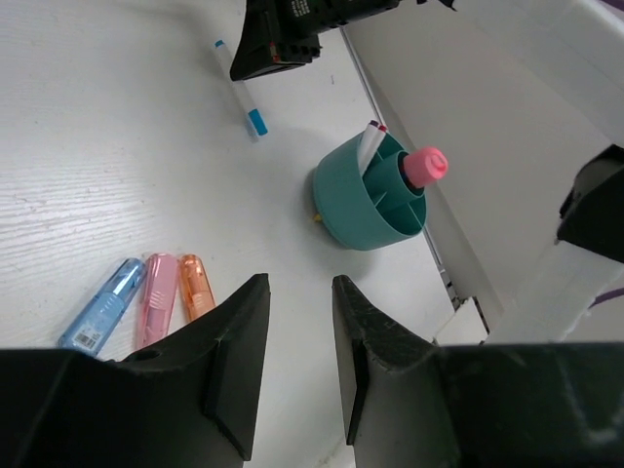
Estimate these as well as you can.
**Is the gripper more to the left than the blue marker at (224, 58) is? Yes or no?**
no

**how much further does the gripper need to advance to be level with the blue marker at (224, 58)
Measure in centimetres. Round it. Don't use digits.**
thirty-nine centimetres

